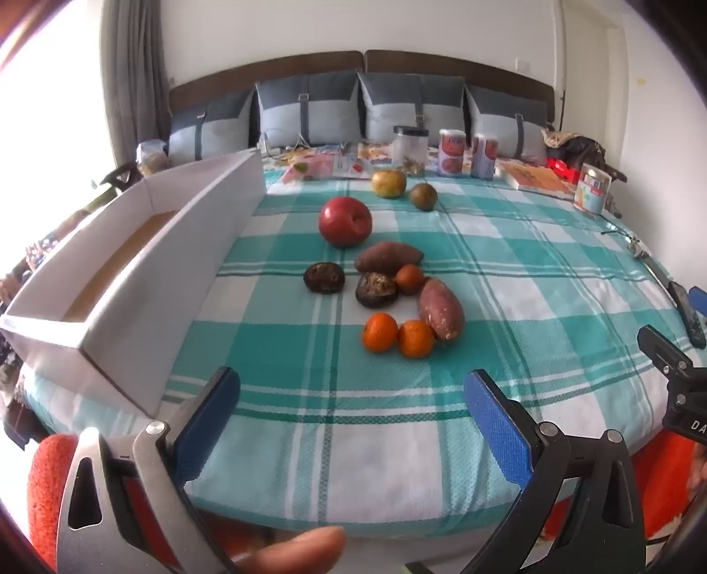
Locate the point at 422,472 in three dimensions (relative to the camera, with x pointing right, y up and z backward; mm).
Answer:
(49, -122, -151)

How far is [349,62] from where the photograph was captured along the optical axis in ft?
3.668

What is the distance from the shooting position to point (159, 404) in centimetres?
18.5

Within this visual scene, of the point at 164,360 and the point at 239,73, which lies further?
the point at 239,73

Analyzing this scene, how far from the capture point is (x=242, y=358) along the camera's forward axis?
0.228 metres

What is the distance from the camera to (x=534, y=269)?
12.39 inches

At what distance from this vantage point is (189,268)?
0.256m

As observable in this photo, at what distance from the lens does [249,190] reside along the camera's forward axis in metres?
0.432

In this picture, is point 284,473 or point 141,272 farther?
point 141,272

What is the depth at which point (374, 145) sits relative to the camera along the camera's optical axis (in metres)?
1.206

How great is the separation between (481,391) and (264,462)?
0.153 meters

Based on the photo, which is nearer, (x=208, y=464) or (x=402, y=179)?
(x=208, y=464)

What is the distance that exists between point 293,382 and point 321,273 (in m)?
0.121

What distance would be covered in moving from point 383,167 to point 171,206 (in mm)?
529

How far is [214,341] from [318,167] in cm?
45.4

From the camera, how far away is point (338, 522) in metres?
0.128

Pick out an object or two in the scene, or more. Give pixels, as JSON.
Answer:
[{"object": "knitted orange-red sleeve", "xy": [44, 485]}]

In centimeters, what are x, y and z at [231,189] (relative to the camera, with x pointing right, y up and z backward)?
(-17.4, 15.2, -35.5)
